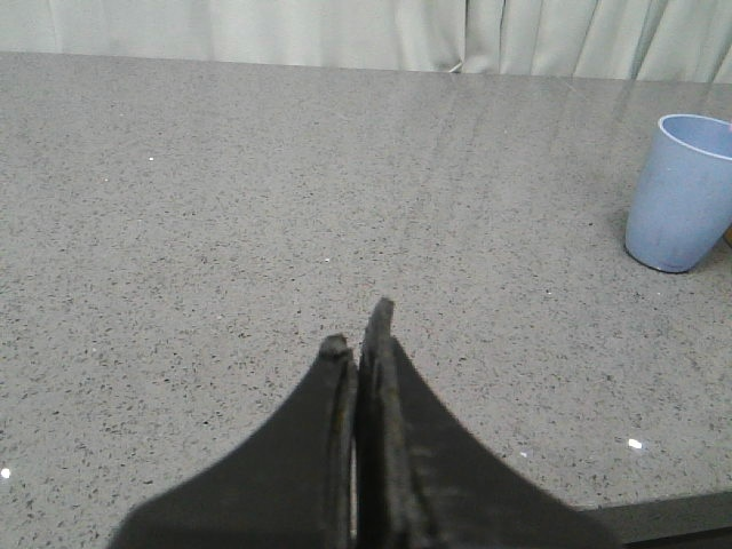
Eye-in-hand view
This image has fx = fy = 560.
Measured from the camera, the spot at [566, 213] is 511 mm away.
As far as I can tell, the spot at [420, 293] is 398 mm from the camera.
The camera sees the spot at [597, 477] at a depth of 292 mm.
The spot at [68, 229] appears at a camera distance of 421 mm.
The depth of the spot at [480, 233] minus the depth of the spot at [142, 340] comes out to 130 mm.
